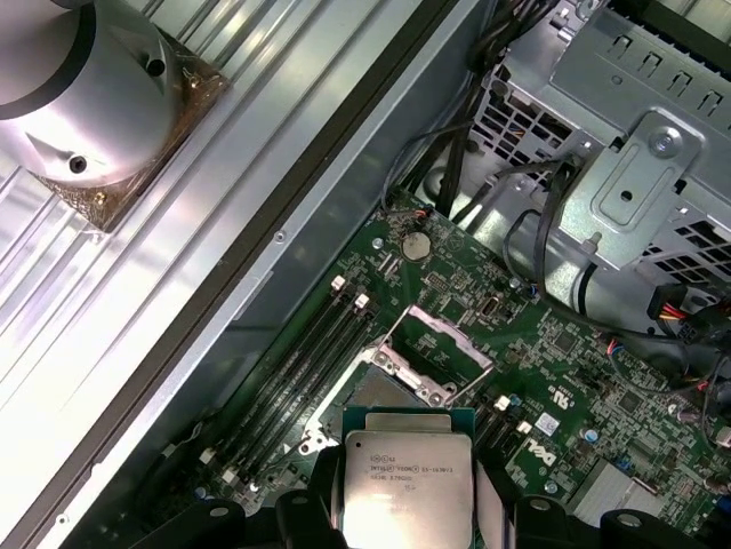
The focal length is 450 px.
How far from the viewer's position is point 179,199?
35.9 cm

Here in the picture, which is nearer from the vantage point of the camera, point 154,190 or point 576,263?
point 576,263

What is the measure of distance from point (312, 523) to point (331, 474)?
1.39 inches

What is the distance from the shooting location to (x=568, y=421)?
310 millimetres

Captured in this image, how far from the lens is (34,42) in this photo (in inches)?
9.58

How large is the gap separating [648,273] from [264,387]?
291mm

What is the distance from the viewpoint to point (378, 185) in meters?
0.296

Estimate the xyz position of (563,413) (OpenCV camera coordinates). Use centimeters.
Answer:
(13.8, 9.0, 31.0)

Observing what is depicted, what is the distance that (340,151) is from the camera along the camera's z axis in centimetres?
18.2

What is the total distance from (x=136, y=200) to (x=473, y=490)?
336mm

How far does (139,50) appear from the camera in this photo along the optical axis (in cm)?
32.8

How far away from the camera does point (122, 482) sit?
9.56 inches

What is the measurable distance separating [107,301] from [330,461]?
292mm

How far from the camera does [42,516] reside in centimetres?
17.3

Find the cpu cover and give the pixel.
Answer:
(433, 349)

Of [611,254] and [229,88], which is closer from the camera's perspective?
[611,254]

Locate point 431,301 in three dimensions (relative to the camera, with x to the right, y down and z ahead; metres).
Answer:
(0.048, 0.013, 0.323)

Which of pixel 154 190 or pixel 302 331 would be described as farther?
pixel 154 190
